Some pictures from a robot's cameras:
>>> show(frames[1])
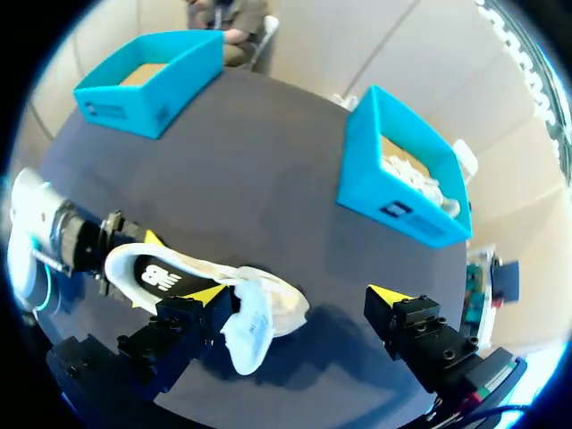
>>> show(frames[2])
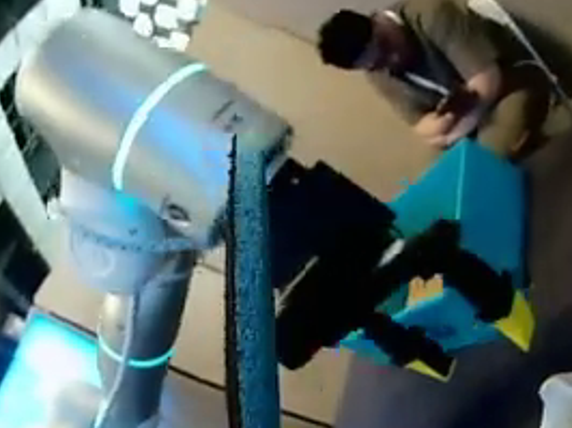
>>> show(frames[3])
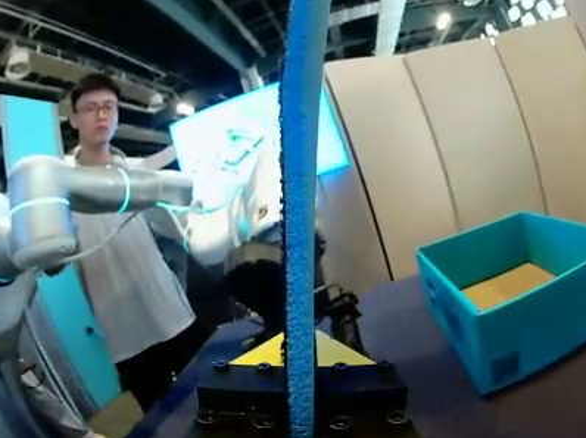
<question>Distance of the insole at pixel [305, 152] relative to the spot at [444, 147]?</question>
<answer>88.5 inches</answer>
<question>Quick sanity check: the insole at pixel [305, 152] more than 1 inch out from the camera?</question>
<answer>yes</answer>
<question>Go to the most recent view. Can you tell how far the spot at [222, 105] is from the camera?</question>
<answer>72.7 inches</answer>
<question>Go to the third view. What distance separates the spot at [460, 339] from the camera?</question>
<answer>15.7 inches</answer>
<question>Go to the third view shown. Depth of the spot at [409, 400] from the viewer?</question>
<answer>15.0 inches</answer>
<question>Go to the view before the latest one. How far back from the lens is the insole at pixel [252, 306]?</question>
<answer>3.5 inches</answer>
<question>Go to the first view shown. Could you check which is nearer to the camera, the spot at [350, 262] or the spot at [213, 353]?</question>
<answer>the spot at [213, 353]</answer>
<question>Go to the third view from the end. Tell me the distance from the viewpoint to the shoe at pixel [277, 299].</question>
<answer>8.9 inches</answer>
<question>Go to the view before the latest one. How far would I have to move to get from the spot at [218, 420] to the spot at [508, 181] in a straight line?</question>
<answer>67.6 inches</answer>
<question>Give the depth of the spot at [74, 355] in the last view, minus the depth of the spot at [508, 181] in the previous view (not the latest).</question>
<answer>45.0 inches</answer>
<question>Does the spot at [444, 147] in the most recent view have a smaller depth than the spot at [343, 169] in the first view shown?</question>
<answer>no</answer>
